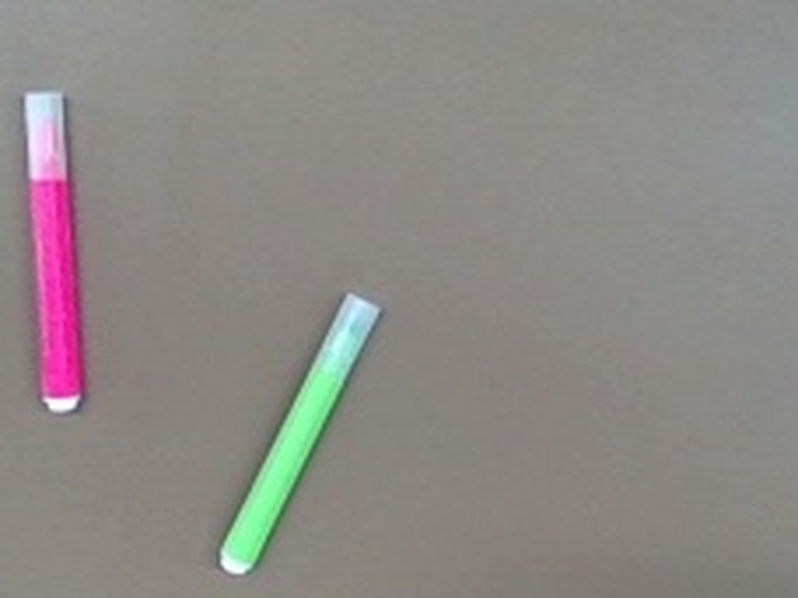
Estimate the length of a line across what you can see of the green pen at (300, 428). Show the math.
Actual span ≈ 13.1 cm
Endpoints: (229, 572), (364, 303)
Apparent span = √((364 - 229)² + (572 - 303)²) = 301 px
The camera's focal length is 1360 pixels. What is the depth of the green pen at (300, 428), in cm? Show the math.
Distance = focal length × actual span / apparent span = 1360 × 13.1 / 301 = 59.2 cm
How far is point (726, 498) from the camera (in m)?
0.607
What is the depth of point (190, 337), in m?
0.586
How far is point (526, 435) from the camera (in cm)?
59.8
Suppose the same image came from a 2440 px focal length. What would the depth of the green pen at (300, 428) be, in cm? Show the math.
Distance = focal length × actual span / apparent span = 2440 × 13.1 / 301 = 106.2 cm
